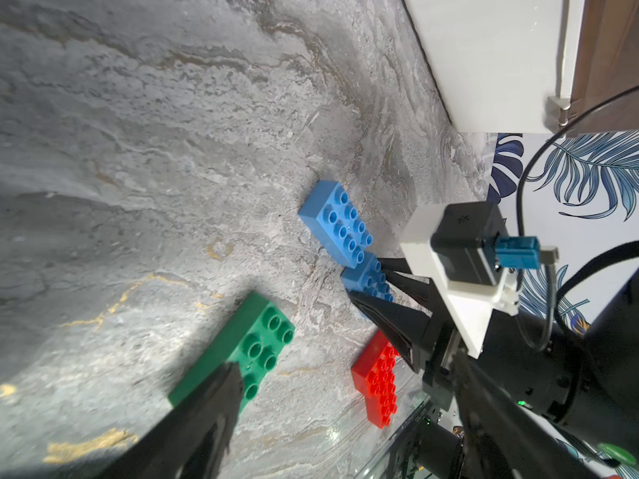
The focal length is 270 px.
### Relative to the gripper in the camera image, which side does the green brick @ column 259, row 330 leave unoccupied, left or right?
right

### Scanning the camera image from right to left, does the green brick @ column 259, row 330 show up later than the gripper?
yes

